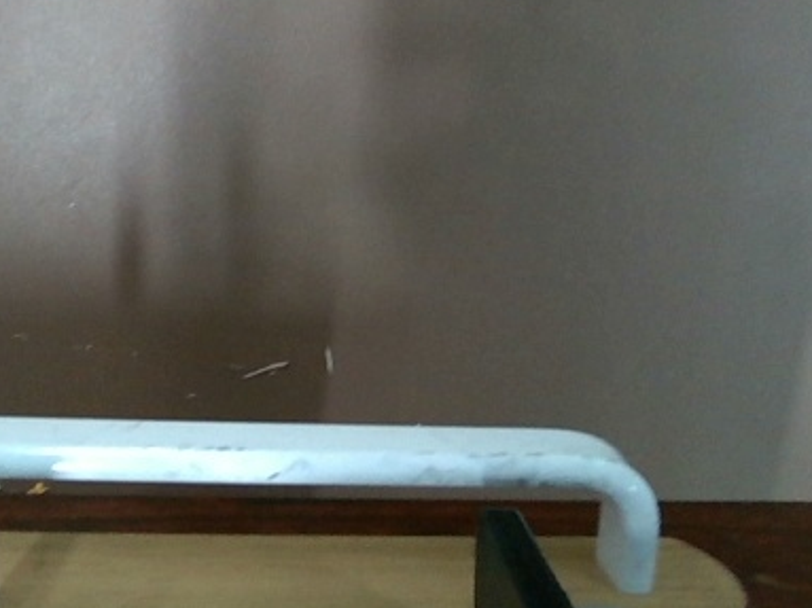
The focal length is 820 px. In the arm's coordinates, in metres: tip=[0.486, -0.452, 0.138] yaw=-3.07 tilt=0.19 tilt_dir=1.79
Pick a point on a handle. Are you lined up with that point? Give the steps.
Handle: pixel (240, 454)
Spot straight below the gripper: (248, 277)
Gap right in the picture: about 0.001 m
Gap up in the picture: about 0.017 m (measured in the arm's xy plane; from this camera angle, the point appears below the landing spot)
Picture right, in the arm's axes = (cos(yaw), sin(yaw)) = (cos(-3.07), sin(-3.07)) = (-0.997, -0.072)
Picture up, in the arm's axes = (-sin(yaw), cos(yaw)) = (0.072, -0.997)
Move = gap right * picture right + gap up * picture up = 0.001 * (-0.997, -0.072) + 0.017 * (0.072, -0.997) = (0.000, -0.017) m
Target = tip + move = (0.486, -0.452) + (0.000, -0.017) = (0.486, -0.469) m
Distance to move = sqrt(0.000^2 + (-0.017)^2) = 0.017 m
Lined up (within 0.02 m)? 0.017 < 0.02, so yes
